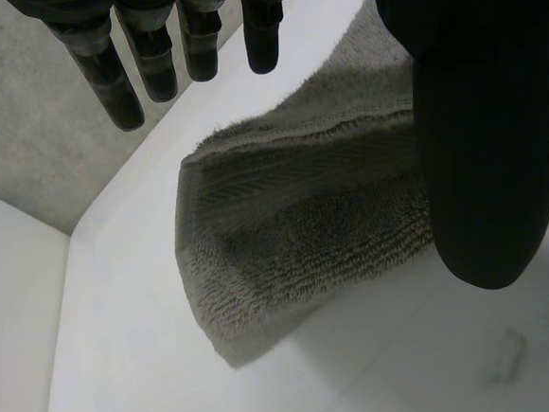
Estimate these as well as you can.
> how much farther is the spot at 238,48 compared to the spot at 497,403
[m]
Estimated 0.446 meters.
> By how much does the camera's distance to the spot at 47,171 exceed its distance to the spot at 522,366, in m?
0.455 meters behind.
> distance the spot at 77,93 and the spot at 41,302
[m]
Around 0.299 meters.
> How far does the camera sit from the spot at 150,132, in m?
Looks like 0.595 meters.
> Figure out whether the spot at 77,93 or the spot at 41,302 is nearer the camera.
The spot at 41,302, it seems.
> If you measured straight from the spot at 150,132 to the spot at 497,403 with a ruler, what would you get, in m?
My estimate is 0.584 meters.
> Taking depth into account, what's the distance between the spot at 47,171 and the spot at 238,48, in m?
Close to 0.339 meters.
